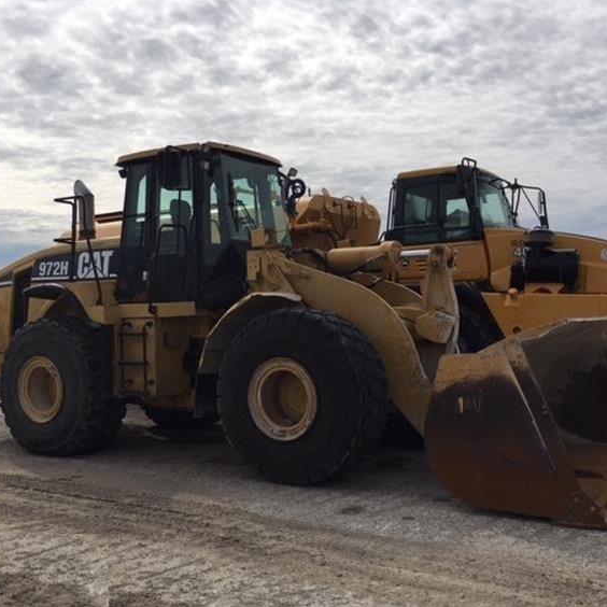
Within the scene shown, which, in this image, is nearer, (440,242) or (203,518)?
(203,518)

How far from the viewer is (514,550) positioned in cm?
424

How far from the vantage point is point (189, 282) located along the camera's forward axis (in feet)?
22.8

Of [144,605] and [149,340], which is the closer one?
[144,605]

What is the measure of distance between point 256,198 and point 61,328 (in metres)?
2.15

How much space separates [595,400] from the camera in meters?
6.08

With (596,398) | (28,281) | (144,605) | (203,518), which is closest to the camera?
(144,605)

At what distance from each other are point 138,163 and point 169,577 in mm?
4417

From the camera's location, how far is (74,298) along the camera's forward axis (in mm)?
7333

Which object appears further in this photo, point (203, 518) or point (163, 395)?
point (163, 395)

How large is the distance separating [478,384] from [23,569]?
2786 mm

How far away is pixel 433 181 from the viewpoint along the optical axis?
32.0 feet

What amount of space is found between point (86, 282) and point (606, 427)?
4.78m

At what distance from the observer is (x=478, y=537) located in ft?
14.6

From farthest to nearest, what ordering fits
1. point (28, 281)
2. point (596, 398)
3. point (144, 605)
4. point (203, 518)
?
1. point (28, 281)
2. point (596, 398)
3. point (203, 518)
4. point (144, 605)

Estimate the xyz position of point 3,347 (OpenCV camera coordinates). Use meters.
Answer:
(-3.30, 0.48, 8.69)

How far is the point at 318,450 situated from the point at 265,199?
285cm

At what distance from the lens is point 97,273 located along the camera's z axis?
24.7 feet

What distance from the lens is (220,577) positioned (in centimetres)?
396

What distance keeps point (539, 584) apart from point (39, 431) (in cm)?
503

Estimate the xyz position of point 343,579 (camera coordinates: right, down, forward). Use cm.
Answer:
(20, 136, 389)

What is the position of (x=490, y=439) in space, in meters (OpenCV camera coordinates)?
(1.12, 0.81, 4.73)

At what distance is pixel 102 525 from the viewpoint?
16.2 ft
